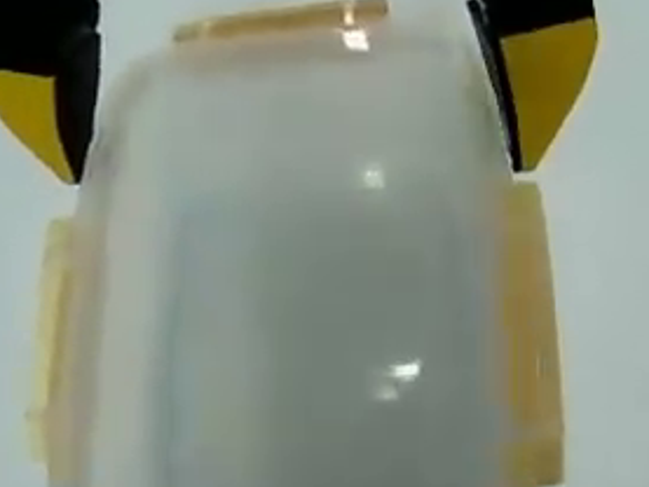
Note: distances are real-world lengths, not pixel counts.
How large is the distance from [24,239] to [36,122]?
0.417 ft

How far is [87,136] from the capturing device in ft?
0.395

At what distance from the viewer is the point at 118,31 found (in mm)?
246

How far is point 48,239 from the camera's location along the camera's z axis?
0.202 meters

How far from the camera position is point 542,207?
0.174 m

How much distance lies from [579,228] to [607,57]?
94 mm

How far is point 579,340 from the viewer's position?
15.6 centimetres

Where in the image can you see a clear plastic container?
(284,364)

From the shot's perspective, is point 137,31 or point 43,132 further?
point 137,31

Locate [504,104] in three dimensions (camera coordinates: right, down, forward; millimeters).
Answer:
(39, -31, 101)

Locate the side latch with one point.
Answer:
[533, 328]

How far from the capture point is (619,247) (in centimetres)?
16.5

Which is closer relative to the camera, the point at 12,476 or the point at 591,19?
the point at 591,19

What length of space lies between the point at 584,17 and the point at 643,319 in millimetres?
122

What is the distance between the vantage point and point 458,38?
207 millimetres

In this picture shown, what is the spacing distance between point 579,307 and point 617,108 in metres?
0.094

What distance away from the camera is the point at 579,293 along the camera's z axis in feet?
0.529

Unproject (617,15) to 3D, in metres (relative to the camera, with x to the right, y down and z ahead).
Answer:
(0.152, -0.121, 0.204)

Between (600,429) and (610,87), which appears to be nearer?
(600,429)
